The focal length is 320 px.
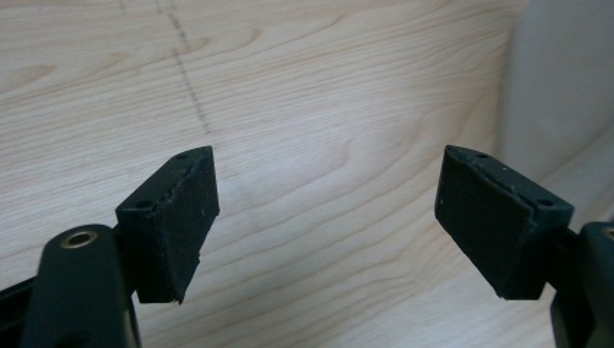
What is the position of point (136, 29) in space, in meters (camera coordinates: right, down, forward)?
(-0.101, -0.086, 0.185)

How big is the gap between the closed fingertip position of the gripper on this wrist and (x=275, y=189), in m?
0.053

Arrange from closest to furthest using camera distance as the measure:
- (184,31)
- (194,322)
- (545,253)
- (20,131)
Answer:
1. (545,253)
2. (194,322)
3. (20,131)
4. (184,31)

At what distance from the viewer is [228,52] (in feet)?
0.623

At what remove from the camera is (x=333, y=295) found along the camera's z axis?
0.453 ft

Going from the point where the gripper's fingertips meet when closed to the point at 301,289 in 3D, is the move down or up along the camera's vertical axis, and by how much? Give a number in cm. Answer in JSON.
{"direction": "down", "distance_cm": 5.5}

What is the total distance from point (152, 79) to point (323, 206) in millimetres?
116

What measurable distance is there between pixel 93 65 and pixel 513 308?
0.811 feet

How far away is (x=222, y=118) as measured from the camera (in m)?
0.168

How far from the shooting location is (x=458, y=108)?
204 mm

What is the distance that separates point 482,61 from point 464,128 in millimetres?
72

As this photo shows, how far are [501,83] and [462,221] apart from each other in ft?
0.585

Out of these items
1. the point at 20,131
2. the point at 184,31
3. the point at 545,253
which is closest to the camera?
the point at 545,253

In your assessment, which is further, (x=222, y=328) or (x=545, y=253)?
(x=222, y=328)

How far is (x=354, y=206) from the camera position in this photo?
6.25 inches

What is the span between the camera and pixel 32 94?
0.154m

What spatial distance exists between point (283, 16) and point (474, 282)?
0.648 feet

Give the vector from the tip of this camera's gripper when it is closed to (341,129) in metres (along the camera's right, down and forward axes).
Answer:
(0.014, -0.021, 0.071)

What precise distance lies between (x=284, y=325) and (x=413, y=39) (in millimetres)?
207

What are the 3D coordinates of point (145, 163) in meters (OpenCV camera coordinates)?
(-0.077, -0.005, 0.149)

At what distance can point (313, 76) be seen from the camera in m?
0.194

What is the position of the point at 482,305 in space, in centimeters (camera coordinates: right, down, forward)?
(8.3, 6.2, 14.8)

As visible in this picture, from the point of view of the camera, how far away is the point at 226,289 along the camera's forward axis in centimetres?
13.2

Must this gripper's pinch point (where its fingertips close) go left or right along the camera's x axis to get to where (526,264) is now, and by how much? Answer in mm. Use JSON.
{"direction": "right", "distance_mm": 47}

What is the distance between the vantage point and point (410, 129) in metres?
0.188

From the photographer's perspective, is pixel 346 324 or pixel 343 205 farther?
pixel 343 205

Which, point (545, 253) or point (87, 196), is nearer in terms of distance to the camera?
point (545, 253)
